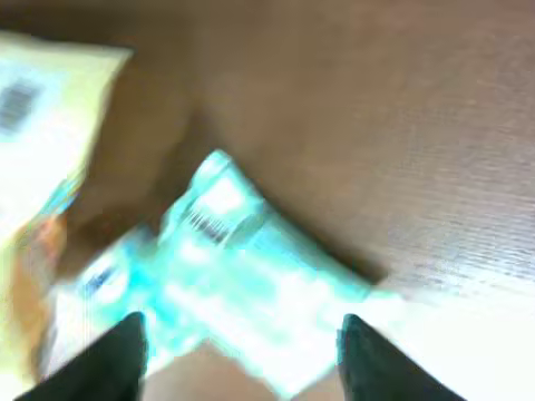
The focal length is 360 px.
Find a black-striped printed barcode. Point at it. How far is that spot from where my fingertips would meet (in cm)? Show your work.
Where the fingertips would meet: pixel (241, 331), depth: about 9.5 cm
Black-striped printed barcode: pixel (11, 111), depth: about 16.0 cm
Ahead = object depth - fingertip depth = 16.0 - 9.5 = 6.5 cm
Right of the fingertips: about -10.2 cm
Down from the fingertips: about -7.4 cm
Total distance = sqrt(ahead^2 + right^2 + down^2) = sqrt(6.5^2 + (-10.2)^2 + (-7.4)^2) = 14.2 cm
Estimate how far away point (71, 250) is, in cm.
24.0
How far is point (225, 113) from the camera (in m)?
0.189
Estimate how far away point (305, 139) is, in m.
0.182
